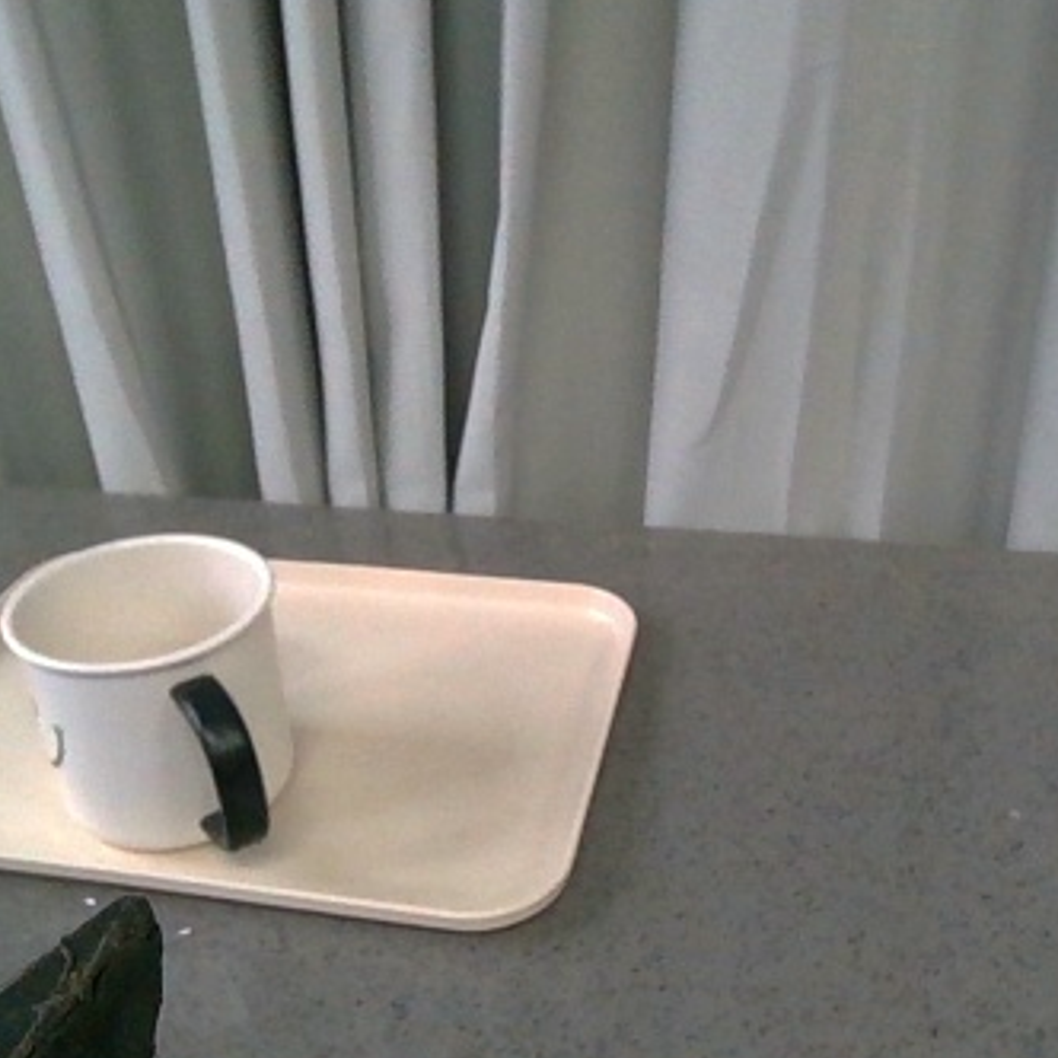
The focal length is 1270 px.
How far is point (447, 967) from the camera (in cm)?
41.9
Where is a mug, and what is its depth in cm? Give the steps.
Position in the image: (97, 623)
Edge pixels: (129, 541), (166, 848)
Apparent size = sqrt((166 - 129)^2 + (848 - 541)^2) = 309 px
True size: about 11.7 cm
Distance = focal length * true size / apparent size = 1270 * 11.7 / 309 = 48.1 cm
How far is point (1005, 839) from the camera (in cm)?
46.8
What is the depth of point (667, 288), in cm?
59.4
